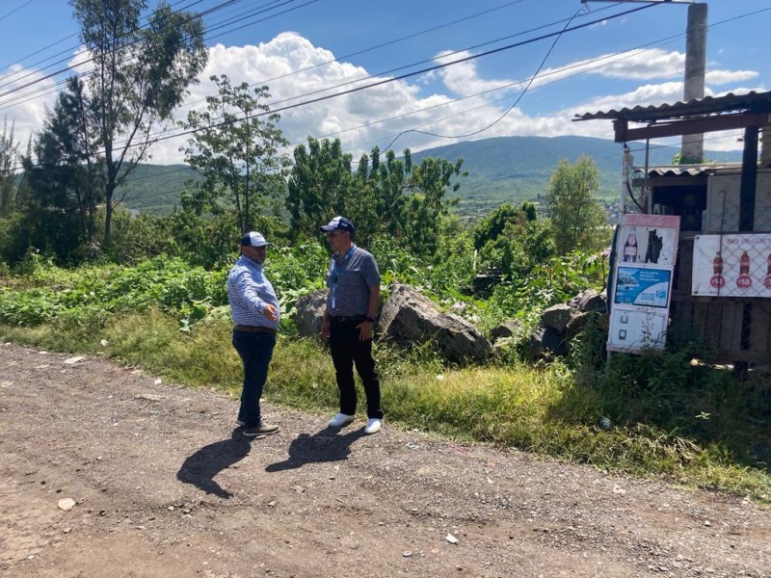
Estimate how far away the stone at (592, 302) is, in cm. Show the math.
Edges: (578, 303), (606, 303)
Actual size ≈ 30.0 cm
Apparent size = 606 - 578 = 28 px
Focal length ≈ 550 px
Depth = focal length * actual size / apparent size = 550 * 30.0 / 28 = 589.3 cm
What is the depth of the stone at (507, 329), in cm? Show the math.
Edges: (490, 334), (521, 326)
Actual size ≈ 37.7 cm
Apparent size = sqrt((521 - 490)^2 + (334 - 326)^2) = 32 px
Depth = focal length * actual size / apparent size = 550 * 37.7 / 32 = 648.0 cm
